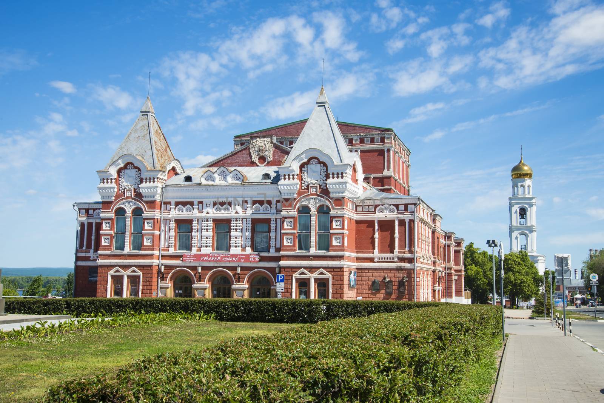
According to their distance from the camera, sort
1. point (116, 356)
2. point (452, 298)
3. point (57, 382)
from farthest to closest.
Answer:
point (452, 298) → point (116, 356) → point (57, 382)

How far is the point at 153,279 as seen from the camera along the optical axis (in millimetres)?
39562

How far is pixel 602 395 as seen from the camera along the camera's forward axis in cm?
1389

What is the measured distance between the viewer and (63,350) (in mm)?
17016

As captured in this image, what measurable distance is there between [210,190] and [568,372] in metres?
27.8

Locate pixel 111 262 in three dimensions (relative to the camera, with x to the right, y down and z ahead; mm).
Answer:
(-13587, 4314, 40125)

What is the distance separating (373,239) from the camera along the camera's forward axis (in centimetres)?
3816

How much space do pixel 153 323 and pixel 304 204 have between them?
47.8 ft

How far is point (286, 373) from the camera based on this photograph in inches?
274

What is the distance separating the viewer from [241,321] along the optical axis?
3094 centimetres

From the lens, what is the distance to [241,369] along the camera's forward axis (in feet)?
22.6

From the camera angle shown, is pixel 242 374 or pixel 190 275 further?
pixel 190 275

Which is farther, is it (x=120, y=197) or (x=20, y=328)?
(x=120, y=197)

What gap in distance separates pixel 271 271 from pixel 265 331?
44.4 feet

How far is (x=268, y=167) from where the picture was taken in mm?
43000

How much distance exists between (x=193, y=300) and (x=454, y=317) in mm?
19146

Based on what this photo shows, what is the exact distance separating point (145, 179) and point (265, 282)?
11.4 meters

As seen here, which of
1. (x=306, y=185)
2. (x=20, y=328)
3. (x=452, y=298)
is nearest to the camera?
(x=20, y=328)

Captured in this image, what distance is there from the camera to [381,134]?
50.4 metres

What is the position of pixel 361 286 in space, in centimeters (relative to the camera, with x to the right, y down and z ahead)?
(402, 570, 3791)

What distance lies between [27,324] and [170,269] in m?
15.5

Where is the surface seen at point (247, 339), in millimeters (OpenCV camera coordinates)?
(-901, 2286, 9312)

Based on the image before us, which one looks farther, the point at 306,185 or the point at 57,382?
the point at 306,185
